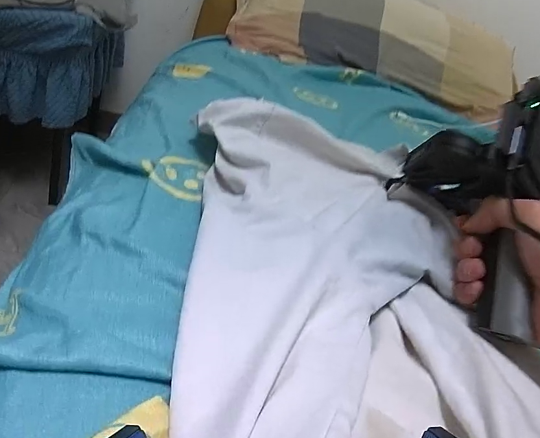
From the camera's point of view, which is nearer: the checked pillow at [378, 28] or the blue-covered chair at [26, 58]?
The blue-covered chair, I think.
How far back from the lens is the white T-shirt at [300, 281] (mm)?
I'd estimate 276 mm.
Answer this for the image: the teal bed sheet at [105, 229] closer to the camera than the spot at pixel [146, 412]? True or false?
false
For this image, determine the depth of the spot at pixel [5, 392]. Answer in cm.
About 20.6 cm.
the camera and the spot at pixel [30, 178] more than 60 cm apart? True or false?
true
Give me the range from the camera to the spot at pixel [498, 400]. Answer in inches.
Close to 8.7 in.
